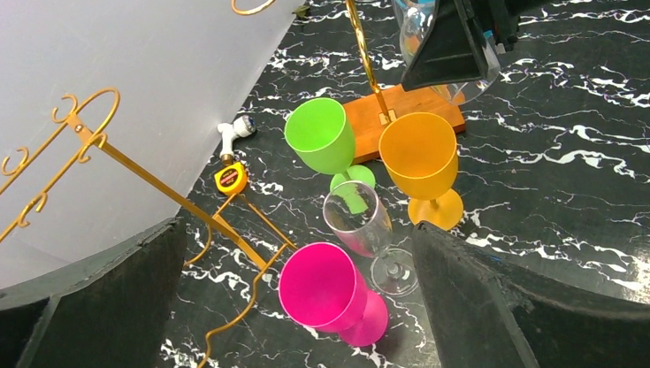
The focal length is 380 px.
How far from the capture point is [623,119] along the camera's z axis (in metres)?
0.520

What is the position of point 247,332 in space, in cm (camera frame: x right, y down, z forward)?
(-11.5, 21.8, 55.8)

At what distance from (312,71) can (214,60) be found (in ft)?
0.650

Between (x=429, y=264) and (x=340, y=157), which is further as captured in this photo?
(x=340, y=157)

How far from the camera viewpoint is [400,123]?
1.449ft

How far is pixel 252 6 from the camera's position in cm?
79.6

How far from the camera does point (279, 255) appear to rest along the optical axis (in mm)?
601

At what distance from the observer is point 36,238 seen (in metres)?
0.529

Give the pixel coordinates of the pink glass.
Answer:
[329,287]

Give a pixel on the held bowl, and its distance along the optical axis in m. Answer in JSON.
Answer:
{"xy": [485, 70], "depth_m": 0.312}

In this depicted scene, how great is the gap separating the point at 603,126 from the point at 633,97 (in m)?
0.059

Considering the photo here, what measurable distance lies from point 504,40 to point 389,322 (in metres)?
0.353

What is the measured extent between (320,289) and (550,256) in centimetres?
27.9

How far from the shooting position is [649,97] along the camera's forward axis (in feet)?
1.711

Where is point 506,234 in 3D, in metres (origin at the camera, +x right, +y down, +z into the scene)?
(0.231, 0.065, 0.501)

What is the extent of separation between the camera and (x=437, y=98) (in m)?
0.616

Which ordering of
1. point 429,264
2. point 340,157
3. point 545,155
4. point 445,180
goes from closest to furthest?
point 429,264
point 445,180
point 340,157
point 545,155

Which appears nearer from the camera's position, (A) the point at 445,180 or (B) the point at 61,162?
(A) the point at 445,180

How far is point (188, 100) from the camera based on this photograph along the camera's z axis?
27.93 inches
